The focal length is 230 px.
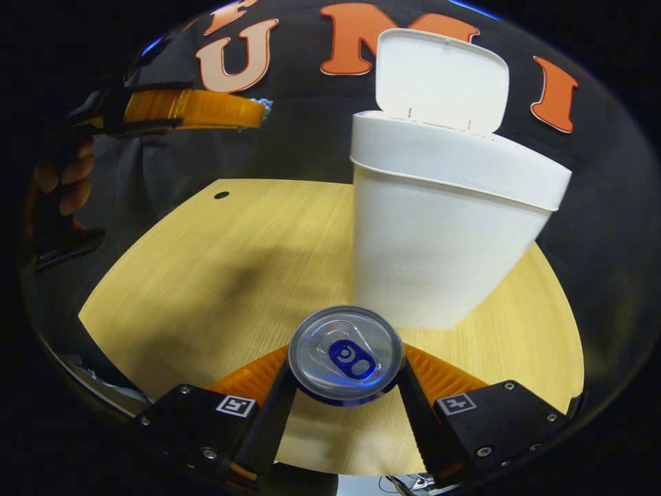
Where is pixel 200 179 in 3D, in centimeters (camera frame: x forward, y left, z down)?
(68.7, 49.3, -29.3)

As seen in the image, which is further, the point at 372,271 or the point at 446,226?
the point at 372,271

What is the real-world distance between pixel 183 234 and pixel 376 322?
55.6 cm

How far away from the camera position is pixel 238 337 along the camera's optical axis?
0.880 ft

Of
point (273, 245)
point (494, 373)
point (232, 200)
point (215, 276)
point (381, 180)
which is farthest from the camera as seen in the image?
point (232, 200)

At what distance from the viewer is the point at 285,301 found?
319 millimetres

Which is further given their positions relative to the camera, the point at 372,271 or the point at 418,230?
the point at 372,271

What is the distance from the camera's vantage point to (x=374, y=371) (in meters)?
0.095

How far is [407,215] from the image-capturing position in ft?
0.542

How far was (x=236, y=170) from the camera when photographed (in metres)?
0.700

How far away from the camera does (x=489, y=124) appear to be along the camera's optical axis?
20.2 cm

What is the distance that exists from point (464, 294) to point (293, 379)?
200 millimetres

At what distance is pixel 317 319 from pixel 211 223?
0.509 m

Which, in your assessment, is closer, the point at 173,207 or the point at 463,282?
the point at 463,282

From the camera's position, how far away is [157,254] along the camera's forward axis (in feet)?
1.390

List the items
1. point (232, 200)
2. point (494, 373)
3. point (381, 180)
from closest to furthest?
point (381, 180), point (494, 373), point (232, 200)

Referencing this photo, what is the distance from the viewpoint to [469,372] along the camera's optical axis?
201mm

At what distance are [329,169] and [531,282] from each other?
23.99 inches

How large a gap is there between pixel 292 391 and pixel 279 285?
0.253m

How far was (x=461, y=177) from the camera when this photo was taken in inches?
5.00

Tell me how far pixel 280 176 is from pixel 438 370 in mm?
714

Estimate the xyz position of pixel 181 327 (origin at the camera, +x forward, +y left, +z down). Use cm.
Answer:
(27.4, 24.4, 14.1)

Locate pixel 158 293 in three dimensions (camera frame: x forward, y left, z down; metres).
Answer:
(0.328, 0.344, 0.098)
